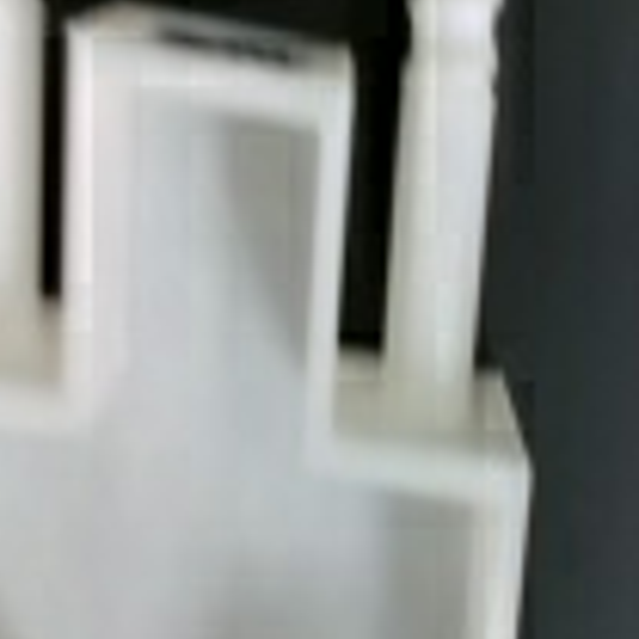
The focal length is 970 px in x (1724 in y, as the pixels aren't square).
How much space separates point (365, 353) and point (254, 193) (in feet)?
0.08

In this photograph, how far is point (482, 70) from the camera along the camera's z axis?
0.485 ft

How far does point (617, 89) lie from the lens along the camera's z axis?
0.546 ft

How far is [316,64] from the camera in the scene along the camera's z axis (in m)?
0.16

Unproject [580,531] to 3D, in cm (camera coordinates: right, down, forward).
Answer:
(4.9, 2.2, 17.7)

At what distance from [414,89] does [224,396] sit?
4.6 centimetres

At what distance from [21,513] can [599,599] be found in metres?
0.10

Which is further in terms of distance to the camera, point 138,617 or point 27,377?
point 138,617

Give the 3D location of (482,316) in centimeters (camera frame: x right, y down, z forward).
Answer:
(2.9, 0.0, 17.2)

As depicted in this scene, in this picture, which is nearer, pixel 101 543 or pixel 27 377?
pixel 27 377

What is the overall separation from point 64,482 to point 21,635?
0.02 metres

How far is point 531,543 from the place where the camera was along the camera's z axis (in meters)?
0.18

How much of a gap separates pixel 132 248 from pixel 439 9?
57 mm

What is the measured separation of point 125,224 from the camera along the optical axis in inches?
6.40

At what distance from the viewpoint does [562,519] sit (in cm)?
17.7

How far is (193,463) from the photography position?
172 millimetres

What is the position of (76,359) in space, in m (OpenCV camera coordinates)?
(-0.035, 0.003, 0.144)

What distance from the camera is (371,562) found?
173 millimetres

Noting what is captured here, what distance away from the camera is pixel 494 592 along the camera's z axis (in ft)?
0.48

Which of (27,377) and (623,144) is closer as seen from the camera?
(27,377)
